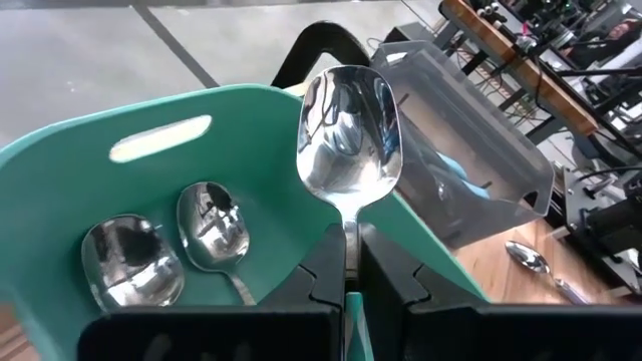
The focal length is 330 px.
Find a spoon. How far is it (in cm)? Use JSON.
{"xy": [348, 136], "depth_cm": 11.8}
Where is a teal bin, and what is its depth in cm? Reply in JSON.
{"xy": [61, 165], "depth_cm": 10.9}
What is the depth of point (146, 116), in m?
0.130
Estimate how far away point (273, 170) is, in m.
0.199
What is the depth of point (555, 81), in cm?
125.7
